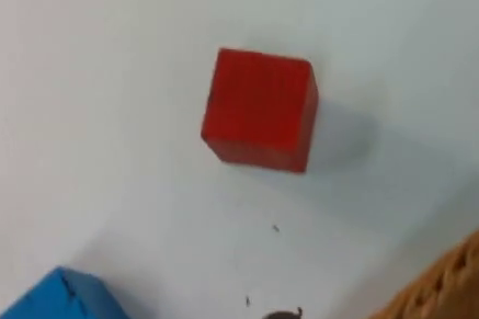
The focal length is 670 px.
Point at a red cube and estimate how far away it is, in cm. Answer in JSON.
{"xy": [262, 102], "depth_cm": 33.5}
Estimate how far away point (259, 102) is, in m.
0.34
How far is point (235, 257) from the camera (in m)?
0.37
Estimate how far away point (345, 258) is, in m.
0.36
